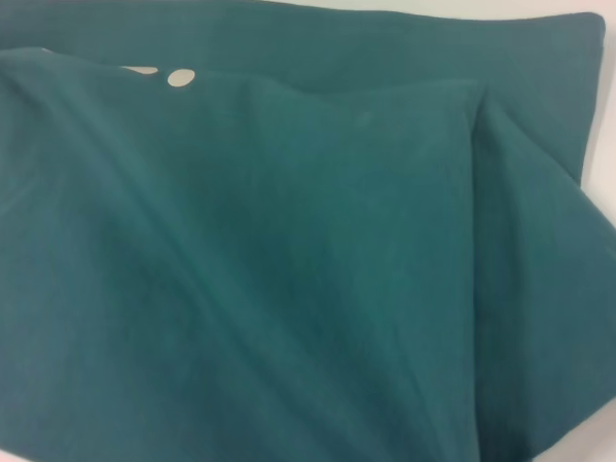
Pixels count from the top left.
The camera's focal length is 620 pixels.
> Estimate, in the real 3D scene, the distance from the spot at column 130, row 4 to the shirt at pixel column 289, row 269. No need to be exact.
about 22 centimeters
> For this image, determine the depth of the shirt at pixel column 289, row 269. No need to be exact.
about 27 centimeters
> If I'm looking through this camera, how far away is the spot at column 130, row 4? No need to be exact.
about 38 centimeters
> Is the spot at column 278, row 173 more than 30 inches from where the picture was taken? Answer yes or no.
no
